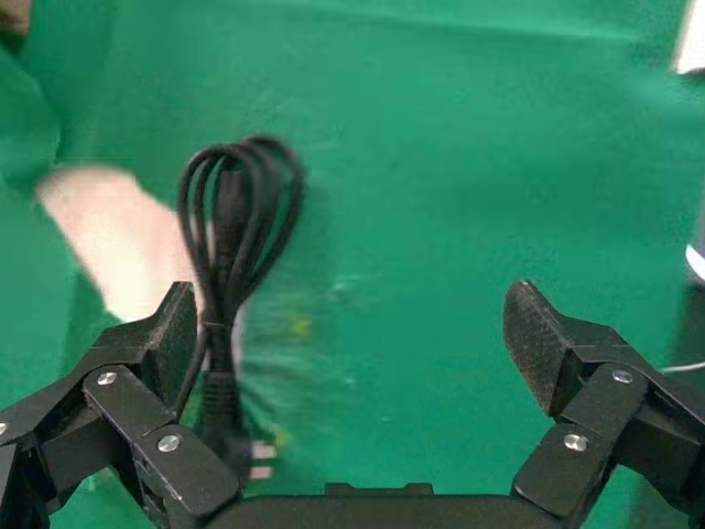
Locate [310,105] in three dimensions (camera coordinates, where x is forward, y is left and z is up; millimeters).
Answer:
(286, 26, 95)

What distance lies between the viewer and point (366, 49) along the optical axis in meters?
0.28

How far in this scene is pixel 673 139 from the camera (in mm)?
277

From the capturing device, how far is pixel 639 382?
0.10 m

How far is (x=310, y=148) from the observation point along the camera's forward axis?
285mm

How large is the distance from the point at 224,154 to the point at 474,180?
0.470ft

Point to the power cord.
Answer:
[234,226]

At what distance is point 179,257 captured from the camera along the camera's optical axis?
0.29 meters

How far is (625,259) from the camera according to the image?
0.918 feet

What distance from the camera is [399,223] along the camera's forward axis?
28.4 centimetres

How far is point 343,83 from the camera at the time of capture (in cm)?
28.5

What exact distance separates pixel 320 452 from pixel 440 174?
0.18 metres

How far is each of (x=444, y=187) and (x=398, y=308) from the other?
0.246 ft

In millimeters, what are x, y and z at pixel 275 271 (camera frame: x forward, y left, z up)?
(286, 46, -4)

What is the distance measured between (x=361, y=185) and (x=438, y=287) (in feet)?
0.24
